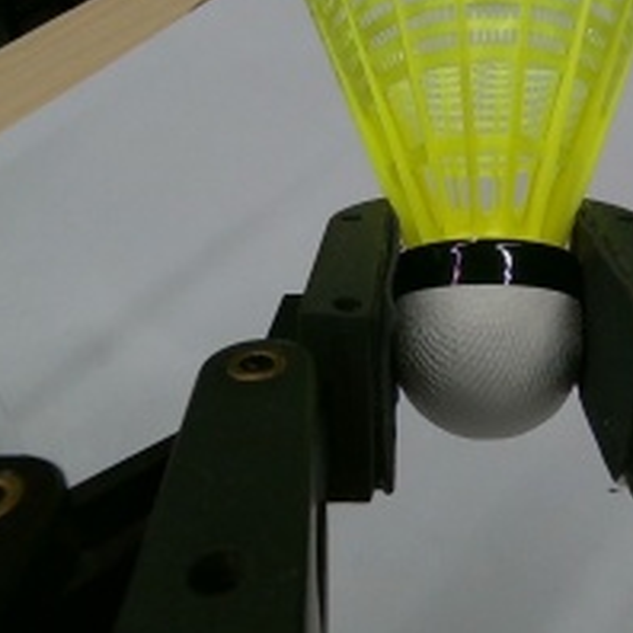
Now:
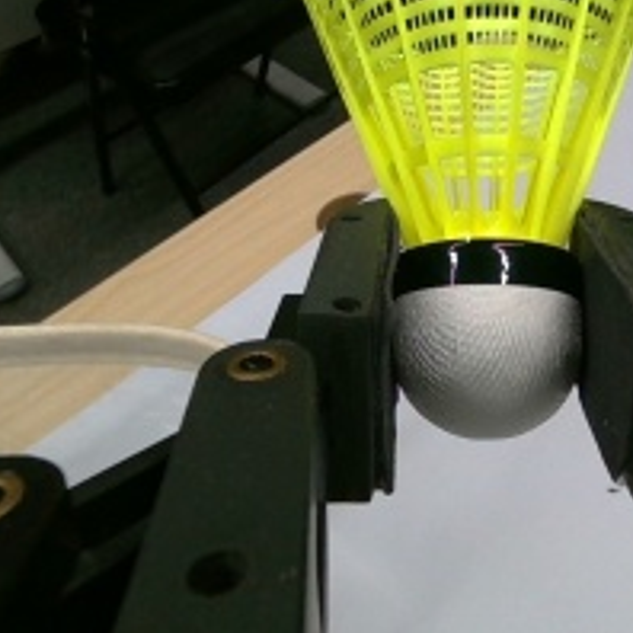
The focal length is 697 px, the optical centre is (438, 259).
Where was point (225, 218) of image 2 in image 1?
[77, 20]
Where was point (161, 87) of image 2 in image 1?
out of view
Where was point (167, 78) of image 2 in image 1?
out of view
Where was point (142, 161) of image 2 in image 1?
hidden
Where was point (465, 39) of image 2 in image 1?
moved
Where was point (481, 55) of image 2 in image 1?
moved
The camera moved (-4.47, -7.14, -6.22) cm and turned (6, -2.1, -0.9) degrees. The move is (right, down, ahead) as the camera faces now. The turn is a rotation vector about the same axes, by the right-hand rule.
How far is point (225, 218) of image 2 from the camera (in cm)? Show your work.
Same point in image 1: (77, 20)
Lens distortion: small
Corrected for the turn = (77, 20) rotated by (-6, 2.1, 0.9) degrees = (122, 97)
Parallax in y = 97 - 218 = -121 px
Pixels from centre = 97 - 259 = -162 px
Depth = (focal length × move down - pixels from centre × move ahead) / parallax = (697 × (-7.14) - (-162) × (-6.22)) / (-121) = (-4976.58 - 1007.64) / (-121) = -5984.22 / (-121) = 49.5 cm
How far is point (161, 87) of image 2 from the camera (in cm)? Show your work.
Same point in image 1: out of view, so can't triangulate
Estimated depth ≈ 103.8 cm
